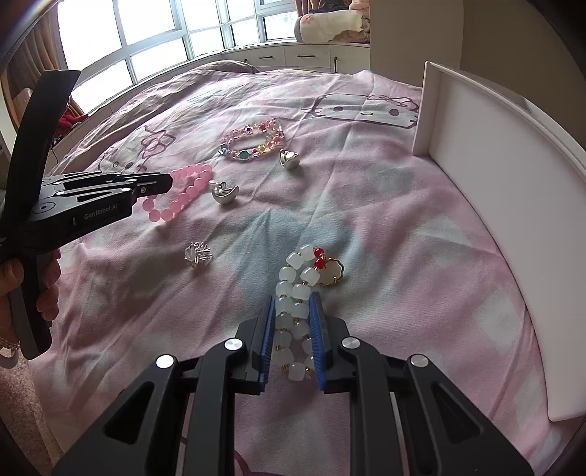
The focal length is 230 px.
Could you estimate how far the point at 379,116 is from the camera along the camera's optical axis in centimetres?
22.9

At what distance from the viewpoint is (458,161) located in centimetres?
14.5

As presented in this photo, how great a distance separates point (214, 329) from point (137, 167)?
0.267 metres

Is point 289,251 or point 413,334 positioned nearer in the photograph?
point 413,334

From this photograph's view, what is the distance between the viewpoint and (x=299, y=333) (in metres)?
0.102

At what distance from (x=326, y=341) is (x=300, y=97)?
13.82 inches

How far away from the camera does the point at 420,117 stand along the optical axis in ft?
0.527

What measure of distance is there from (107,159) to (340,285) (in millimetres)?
403

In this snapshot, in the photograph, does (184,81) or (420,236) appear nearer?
(420,236)

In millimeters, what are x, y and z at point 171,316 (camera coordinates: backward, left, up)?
(-127, 80, -48)

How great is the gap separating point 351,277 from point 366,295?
1.5 centimetres

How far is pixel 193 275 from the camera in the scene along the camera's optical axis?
0.145 m

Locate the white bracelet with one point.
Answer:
(294,290)

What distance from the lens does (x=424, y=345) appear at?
3.81 inches

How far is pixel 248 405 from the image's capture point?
9.1 centimetres

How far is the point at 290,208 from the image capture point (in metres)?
0.172

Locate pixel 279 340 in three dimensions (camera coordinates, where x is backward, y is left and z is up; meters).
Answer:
(-0.102, 0.006, -0.047)
